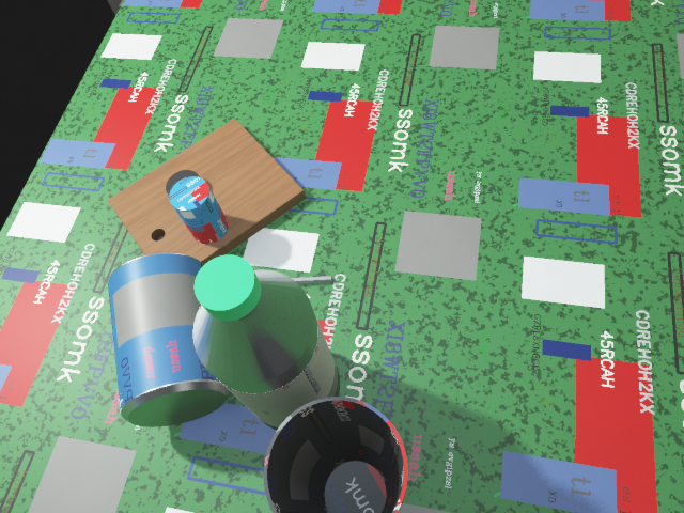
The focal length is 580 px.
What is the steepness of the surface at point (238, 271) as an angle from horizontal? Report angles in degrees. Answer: 0
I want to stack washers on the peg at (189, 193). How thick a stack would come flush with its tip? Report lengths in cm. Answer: 5
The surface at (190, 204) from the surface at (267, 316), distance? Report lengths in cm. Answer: 18
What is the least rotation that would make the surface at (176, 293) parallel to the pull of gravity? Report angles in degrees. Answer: 55
